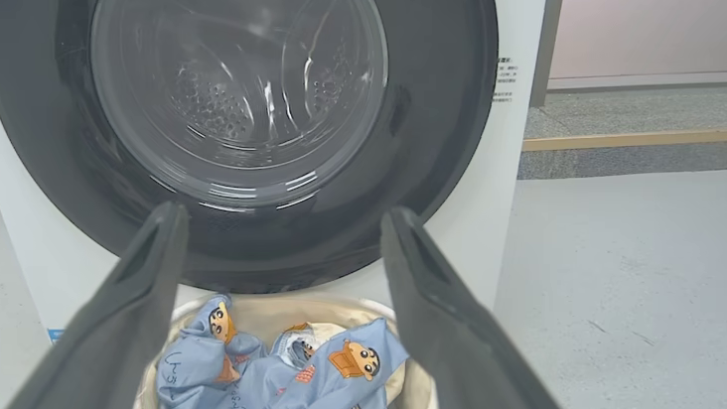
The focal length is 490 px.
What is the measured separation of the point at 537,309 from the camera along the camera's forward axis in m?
0.910

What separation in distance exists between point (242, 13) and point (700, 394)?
0.811 meters

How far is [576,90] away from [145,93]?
57.01 inches

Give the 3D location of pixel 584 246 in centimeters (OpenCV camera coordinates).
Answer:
(45.4, 8.6, 108.3)

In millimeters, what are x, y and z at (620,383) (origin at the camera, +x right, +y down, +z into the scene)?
(371, 260, 774)

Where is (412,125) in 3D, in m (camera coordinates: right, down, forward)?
(0.048, -0.079, 0.494)

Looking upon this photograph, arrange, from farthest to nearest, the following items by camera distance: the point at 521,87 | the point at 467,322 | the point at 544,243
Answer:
1. the point at 544,243
2. the point at 521,87
3. the point at 467,322

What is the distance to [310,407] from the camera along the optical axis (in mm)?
464

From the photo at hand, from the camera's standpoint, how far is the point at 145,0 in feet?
1.449

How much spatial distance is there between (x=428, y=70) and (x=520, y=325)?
0.556 m

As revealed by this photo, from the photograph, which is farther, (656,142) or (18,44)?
(656,142)

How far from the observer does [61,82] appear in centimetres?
43.9

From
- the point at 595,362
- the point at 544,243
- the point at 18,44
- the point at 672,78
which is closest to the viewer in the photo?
the point at 18,44

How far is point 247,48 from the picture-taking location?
19.65 inches

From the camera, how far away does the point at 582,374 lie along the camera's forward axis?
78.6 centimetres

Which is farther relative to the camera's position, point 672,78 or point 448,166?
point 672,78

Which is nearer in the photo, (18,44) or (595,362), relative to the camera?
(18,44)

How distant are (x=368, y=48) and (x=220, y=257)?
0.278 meters

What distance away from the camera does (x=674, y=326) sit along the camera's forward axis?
0.884 meters

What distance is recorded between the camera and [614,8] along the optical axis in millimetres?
1516

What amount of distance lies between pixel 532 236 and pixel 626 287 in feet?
0.662

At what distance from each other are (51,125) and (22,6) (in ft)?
0.388

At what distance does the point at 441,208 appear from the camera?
582 millimetres
